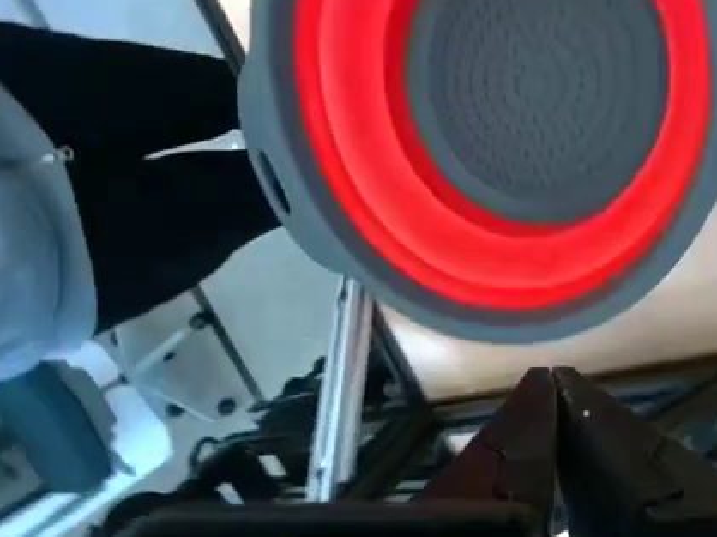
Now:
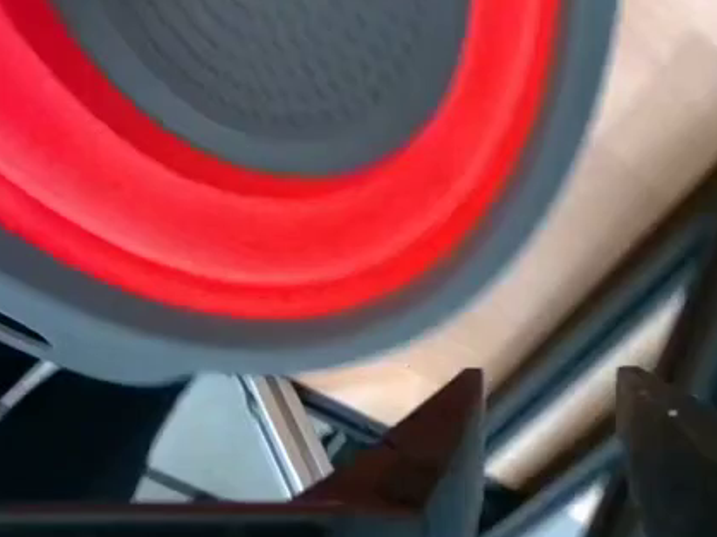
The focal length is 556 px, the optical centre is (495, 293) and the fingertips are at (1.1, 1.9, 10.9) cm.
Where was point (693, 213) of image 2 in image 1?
[677, 373]
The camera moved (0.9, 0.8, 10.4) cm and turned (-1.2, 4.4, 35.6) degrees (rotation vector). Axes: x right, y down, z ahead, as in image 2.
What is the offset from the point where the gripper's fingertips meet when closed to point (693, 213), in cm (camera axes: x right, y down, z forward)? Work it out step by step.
Match in image 1: (677, 373)
Lens distortion: small
With the camera's turn undone = (677, 373) rotated by (1.2, -4.4, -35.6) degrees = (642, 255)
Disparity in x = 642 - 693 = -51 px
Pixels from centre = 642 - 495 = 147 px
Depth = (focal length * move right - pixels from centre * move ahead) / disparity = (556 * 0.9 - 147 * 10.4) / (-51) = (500.4 - 1528.8) / (-51) = -1028.4 / (-51) = 20.2 cm
Right of the camera = (x - centre x) * depth / focal length = (693 - 495) * 20.2 / 556 = 7.2 cm
Down from the camera = (y - centre y) * depth / focal length = (213 - 293) * 20.2 / 556 = -2.9 cm
From the fingertips = (right, down, depth) - fingertips = (7.2, -2.9, 20.2) - (1.1, 1.9, 10.9) = (6.1, -4.8, 9.3) cm
Between the fingers? no
